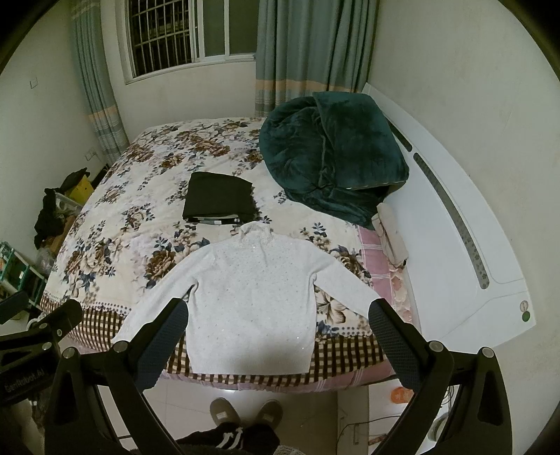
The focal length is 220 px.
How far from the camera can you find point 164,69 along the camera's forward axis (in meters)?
1.271

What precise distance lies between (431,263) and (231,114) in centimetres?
182.8

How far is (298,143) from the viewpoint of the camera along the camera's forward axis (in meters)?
0.998

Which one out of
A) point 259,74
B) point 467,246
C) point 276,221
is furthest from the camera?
point 259,74

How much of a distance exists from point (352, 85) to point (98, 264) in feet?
6.616

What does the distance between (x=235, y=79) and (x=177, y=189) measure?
3.693 feet

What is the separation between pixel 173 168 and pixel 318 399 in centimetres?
148.0

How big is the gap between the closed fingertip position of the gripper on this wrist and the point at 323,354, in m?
0.602

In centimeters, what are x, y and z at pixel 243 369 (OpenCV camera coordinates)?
(-11.5, 41.0, 55.9)

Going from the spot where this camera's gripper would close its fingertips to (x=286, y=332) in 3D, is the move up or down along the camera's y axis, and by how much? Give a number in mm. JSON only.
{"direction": "down", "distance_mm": 273}

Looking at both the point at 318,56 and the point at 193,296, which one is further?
the point at 318,56

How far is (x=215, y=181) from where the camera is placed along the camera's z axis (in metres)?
0.917

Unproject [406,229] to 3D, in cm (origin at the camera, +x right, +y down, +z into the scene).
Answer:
(56.7, -2.6, 86.5)

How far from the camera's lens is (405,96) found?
84.1cm

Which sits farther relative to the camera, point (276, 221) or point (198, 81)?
point (198, 81)

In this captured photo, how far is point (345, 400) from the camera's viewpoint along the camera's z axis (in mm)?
746

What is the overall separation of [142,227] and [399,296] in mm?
1155

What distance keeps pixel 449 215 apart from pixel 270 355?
78.4 centimetres

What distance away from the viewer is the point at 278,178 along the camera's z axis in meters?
1.037

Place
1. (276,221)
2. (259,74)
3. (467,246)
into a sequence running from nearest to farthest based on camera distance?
(467,246)
(276,221)
(259,74)

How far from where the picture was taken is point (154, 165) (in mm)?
1131

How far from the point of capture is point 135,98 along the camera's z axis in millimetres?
1381

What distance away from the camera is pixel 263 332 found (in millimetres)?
634

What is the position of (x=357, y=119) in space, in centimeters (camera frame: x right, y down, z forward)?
(38.2, -57.6, 92.3)

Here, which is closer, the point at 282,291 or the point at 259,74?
the point at 282,291

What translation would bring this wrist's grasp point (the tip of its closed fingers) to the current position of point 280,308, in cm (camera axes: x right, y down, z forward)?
(-0.3, 20.5, 55.9)

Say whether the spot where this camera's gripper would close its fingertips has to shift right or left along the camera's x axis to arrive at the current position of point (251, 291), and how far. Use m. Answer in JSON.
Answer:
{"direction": "left", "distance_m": 0.101}
